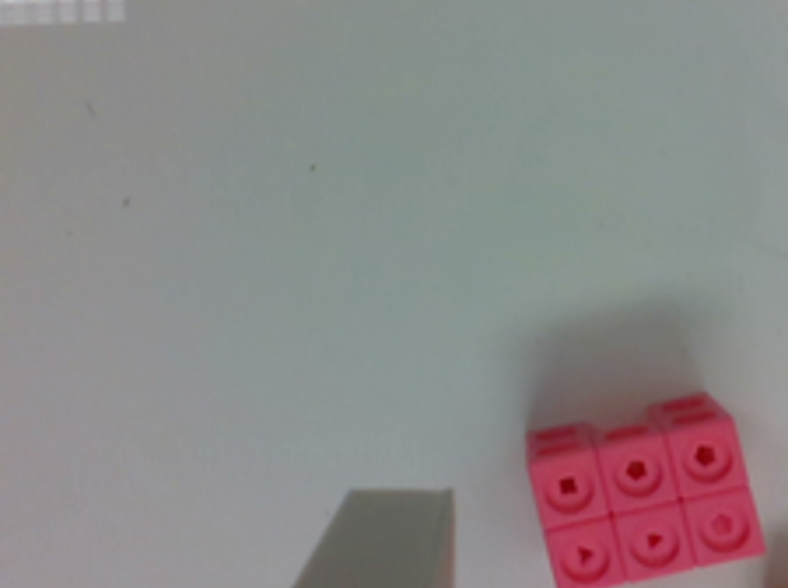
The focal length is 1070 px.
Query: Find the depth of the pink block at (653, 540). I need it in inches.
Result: ~11.7 inches
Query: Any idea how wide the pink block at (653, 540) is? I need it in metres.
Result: ~0.018 metres
